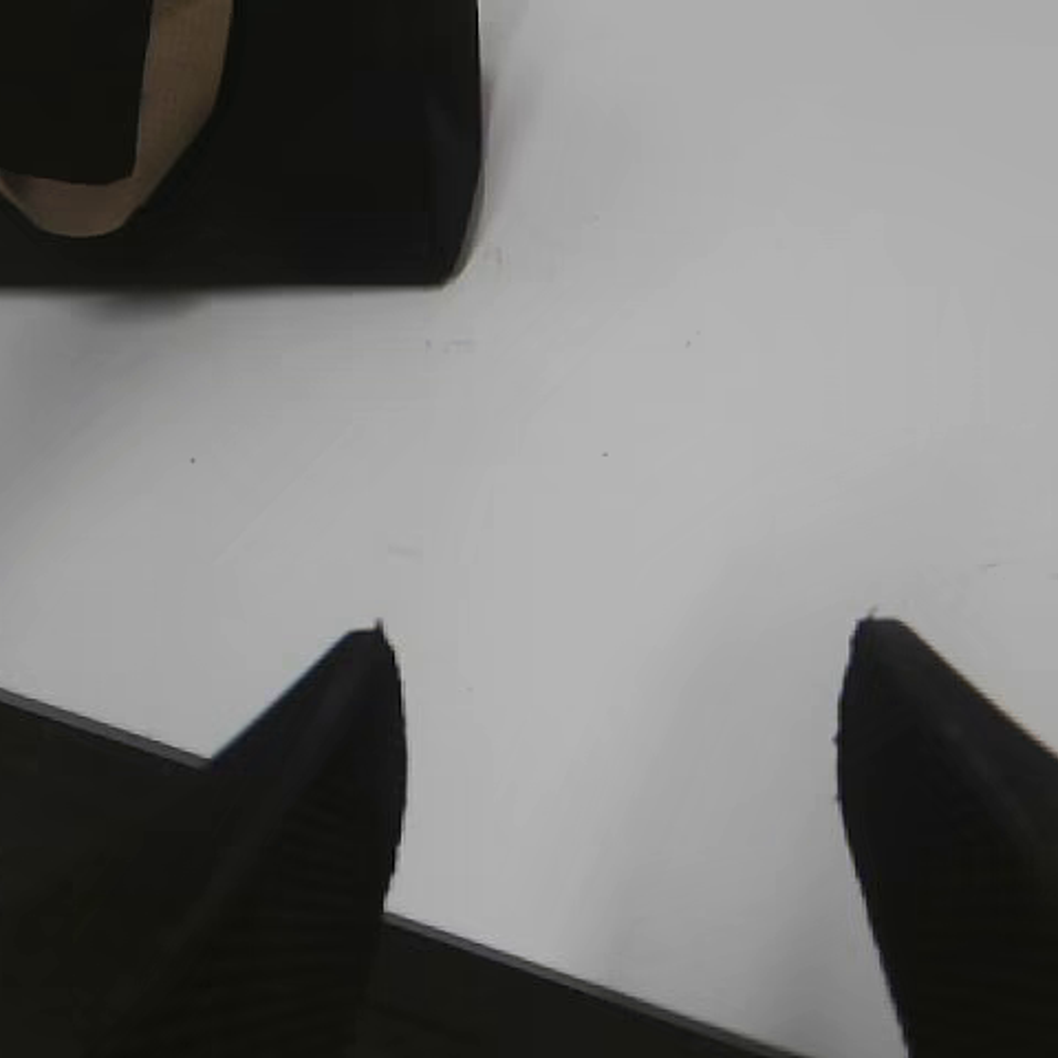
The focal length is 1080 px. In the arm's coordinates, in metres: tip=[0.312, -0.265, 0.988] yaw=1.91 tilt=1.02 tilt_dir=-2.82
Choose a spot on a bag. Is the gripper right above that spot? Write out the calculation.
Bag: pixel (122, 142)
Going straight down, the gripper lands at: (596, 1026)
Error right in the picture: about -0.175 m
Error up in the picture: about 0.288 m
Picture right, in the arm's axes = (cos(yaw), sin(yaw)) = (cos(1.91), sin(1.91)) = (-0.333, 0.943)
Picture up, in the arm's axes = (-sin(yaw), cos(yaw)) = (-0.943, -0.333)
Move = error right * picture right + error up * picture up = -0.175 * (-0.333, 0.943) + 0.288 * (-0.943, -0.333) = (-0.213, -0.261) m
Target = tip + move = (0.312, -0.265) + (-0.213, -0.261) = (0.099, -0.526) m
Distance to move = sqrt((-0.213)^2 + (-0.261)^2) = 0.337 m
Lined up (within 0.02 m)? 0.337 >= 0.02, so no
